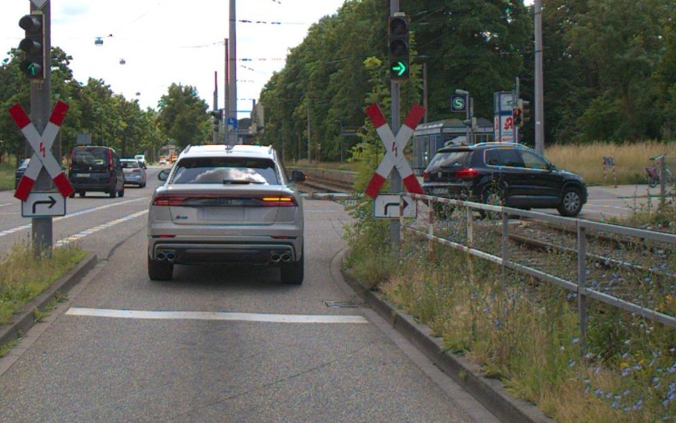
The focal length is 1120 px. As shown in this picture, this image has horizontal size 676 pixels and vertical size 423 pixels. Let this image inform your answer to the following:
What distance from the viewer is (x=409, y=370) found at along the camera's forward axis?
8669mm

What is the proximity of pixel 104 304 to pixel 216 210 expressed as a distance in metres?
2.11

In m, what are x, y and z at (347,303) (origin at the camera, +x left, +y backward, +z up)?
(-0.11, -12.76, -0.98)

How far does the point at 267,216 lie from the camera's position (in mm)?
13394

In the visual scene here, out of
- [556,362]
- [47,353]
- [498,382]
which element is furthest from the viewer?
[47,353]

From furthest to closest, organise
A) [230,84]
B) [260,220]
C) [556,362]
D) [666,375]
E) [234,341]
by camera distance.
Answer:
1. [230,84]
2. [260,220]
3. [234,341]
4. [556,362]
5. [666,375]

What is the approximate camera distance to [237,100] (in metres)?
50.0

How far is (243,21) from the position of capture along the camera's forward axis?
49912 millimetres

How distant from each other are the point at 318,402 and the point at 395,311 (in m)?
3.76

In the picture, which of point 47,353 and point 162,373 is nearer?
point 162,373

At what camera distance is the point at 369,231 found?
57.1ft

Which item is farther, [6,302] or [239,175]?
[239,175]

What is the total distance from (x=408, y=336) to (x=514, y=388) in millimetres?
3312

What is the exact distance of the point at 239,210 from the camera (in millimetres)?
13407

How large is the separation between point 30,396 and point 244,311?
468 centimetres

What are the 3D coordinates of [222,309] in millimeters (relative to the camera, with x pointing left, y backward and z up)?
(1221, -11851, -987)

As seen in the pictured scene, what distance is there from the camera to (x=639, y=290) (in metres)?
7.00

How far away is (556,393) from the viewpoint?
6799 millimetres

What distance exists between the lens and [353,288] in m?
14.2

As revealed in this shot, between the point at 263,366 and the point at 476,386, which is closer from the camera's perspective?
the point at 476,386

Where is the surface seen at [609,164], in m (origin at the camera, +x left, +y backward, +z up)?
(-10.09, -43.12, 1.71)

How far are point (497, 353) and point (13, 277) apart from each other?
240 inches

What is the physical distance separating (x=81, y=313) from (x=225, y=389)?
384 cm
